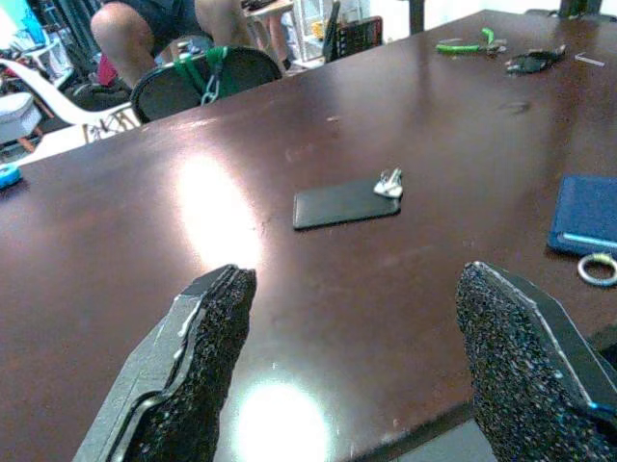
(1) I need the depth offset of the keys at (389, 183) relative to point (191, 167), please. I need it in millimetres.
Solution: Looks like -149 mm.
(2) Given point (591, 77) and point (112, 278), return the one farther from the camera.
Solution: Point (591, 77) is the more distant one.
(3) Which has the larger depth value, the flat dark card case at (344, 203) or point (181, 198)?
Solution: Point (181, 198) is further.
